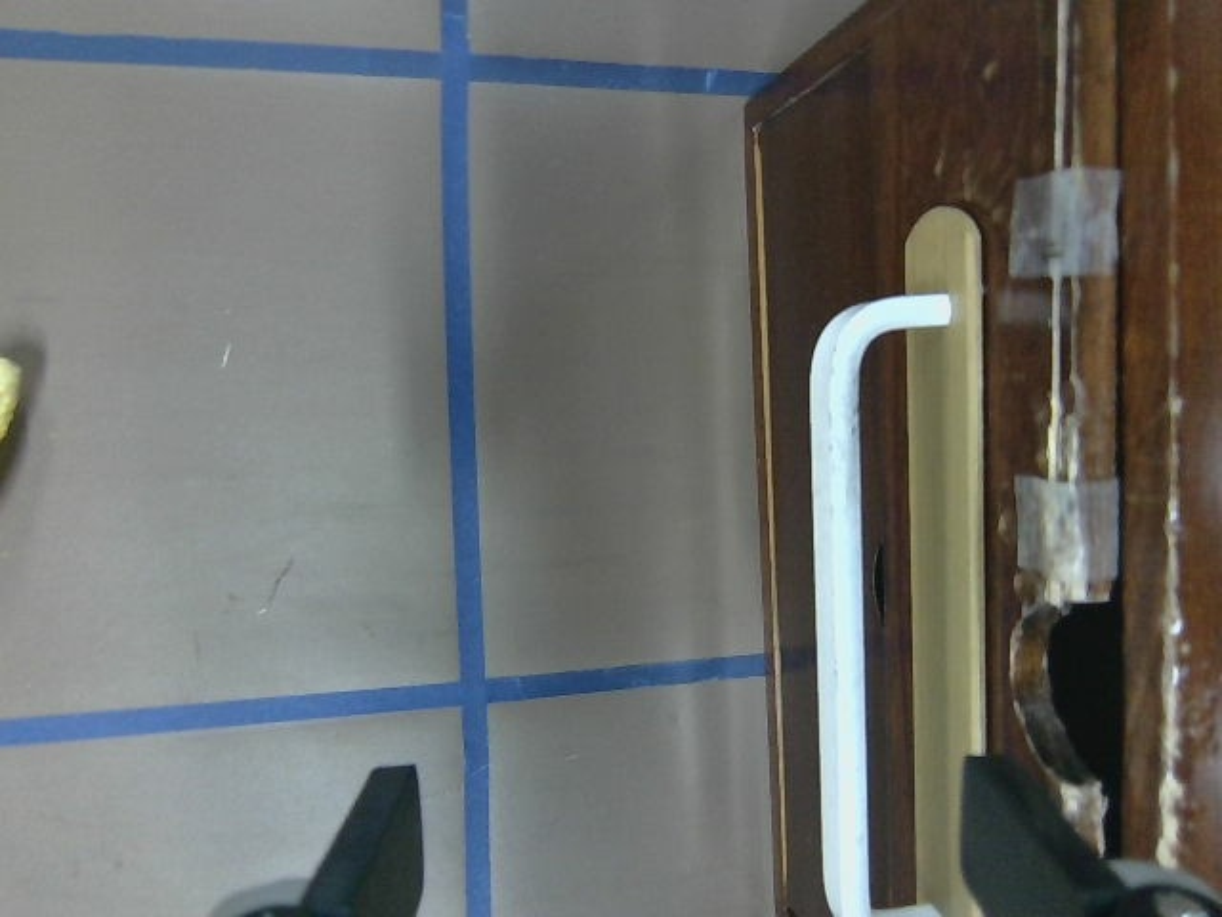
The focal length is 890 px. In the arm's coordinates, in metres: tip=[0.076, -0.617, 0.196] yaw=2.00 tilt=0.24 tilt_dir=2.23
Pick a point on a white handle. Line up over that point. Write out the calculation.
White handle: pixel (842, 344)
Going straight down, the gripper lands at: (537, 579)
Offset right in the picture ≈ 0.051 m
Offset up in the picture ≈ 0.081 m
Picture right, in the arm's axes = (cos(yaw), sin(yaw)) = (cos(2.00), sin(2.00)) = (-0.416, 0.909)
Picture up, in the arm's axes = (-sin(yaw), cos(yaw)) = (-0.909, -0.416)
Move = offset right × picture right + offset up × picture up = 0.051 × (-0.416, 0.909) + 0.081 × (-0.909, -0.416) = (-0.095, 0.013) m
Target = tip + move = (0.076, -0.617) + (-0.095, 0.013) = (-0.019, -0.604) m
Distance to move = √((-0.095)² + 0.013²) = 0.096 m
Lined up before moving (within 0.02 m)? 0.096 ≥ 0.02, so no
